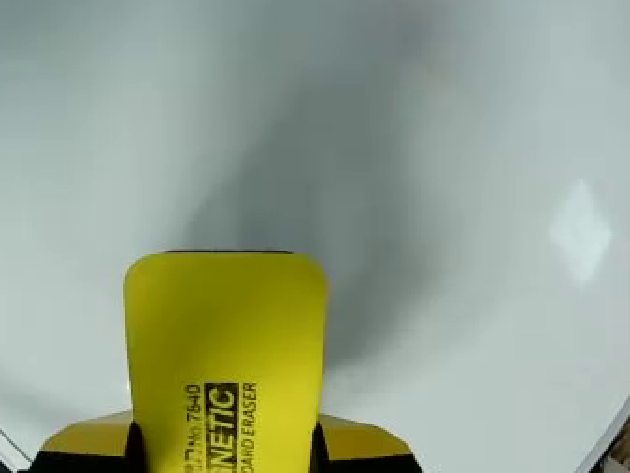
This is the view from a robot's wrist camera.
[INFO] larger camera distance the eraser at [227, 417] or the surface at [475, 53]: The surface at [475, 53]
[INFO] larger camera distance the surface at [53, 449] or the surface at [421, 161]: The surface at [421, 161]
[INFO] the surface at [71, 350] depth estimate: 5 inches
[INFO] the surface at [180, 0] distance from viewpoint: 5 inches
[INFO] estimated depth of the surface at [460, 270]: 6 inches
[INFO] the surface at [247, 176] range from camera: 6 inches
